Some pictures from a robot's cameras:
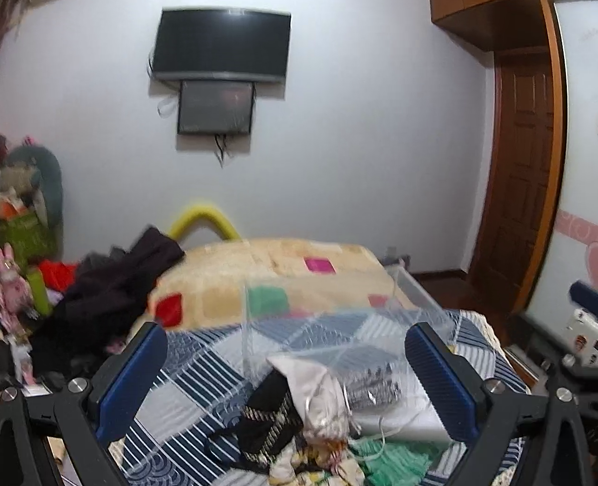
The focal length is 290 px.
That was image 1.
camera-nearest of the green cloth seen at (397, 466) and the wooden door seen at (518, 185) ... The green cloth
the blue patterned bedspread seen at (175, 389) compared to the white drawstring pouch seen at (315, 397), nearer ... The white drawstring pouch
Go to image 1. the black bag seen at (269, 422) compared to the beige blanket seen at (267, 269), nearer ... The black bag
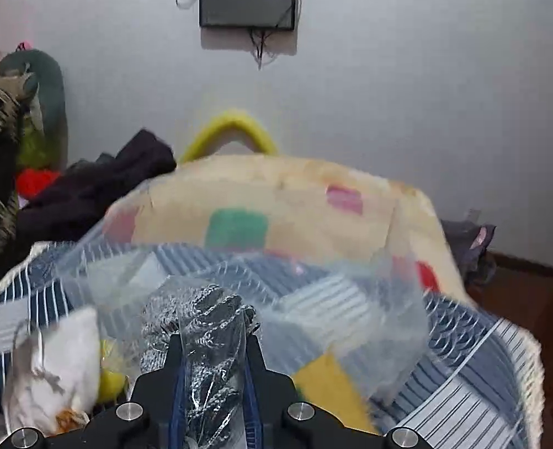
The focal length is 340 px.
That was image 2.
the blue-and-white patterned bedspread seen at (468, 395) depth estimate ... 8.0 inches
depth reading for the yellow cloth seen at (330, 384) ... 6.5 inches
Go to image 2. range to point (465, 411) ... 7.6 inches
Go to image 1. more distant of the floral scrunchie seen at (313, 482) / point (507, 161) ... Point (507, 161)
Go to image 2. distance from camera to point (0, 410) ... 6.6 inches
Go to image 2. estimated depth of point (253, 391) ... 3.3 inches
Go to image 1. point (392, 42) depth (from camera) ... 57.6 inches
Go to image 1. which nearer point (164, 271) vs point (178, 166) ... Point (164, 271)
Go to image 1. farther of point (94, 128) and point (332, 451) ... Point (94, 128)
